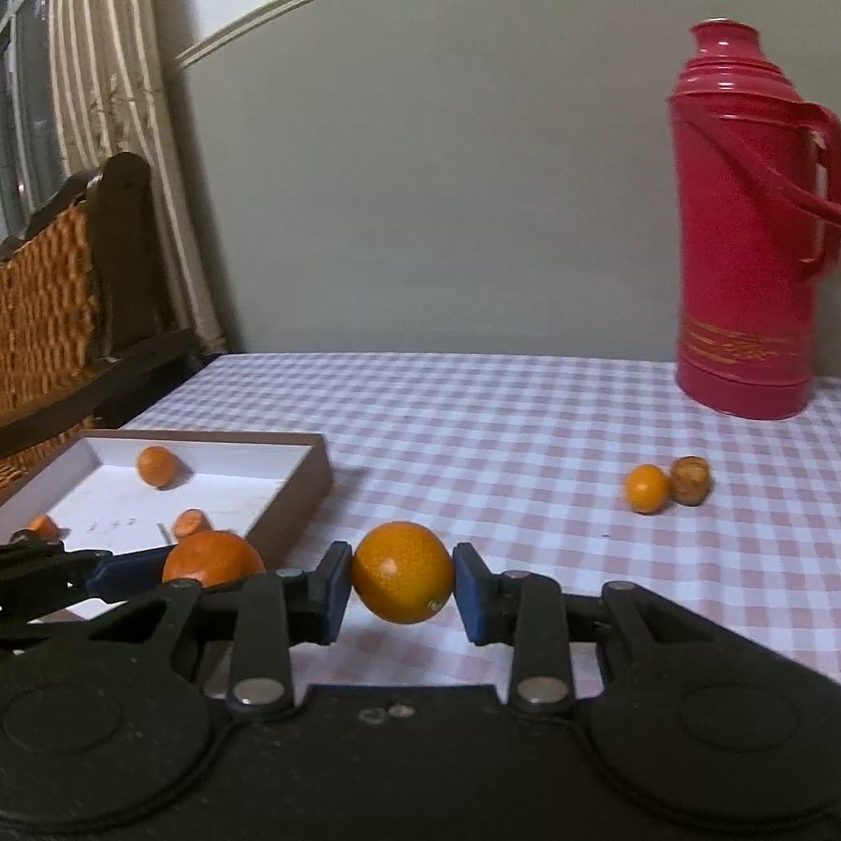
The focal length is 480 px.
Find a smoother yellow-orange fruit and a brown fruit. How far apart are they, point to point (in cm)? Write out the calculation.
Smoother yellow-orange fruit: pixel (402, 572), depth: about 12.9 cm
Brown fruit: pixel (691, 480), depth: about 27.6 cm
Offset in the image plane: about 19.1 cm
Depth offset = 27.6 - 12.9 = 14.7 cm
Distance = sqrt(offset in the image plane^2 + depth offset^2) = sqrt(19.1^2 + 14.7^2) = 24.1 cm
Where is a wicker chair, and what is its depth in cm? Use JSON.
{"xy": [39, 304], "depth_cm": 72.7}
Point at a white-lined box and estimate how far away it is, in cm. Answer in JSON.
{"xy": [297, 498], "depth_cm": 32.7}
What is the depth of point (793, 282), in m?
0.286
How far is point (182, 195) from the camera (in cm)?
66.6
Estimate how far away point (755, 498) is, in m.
0.270
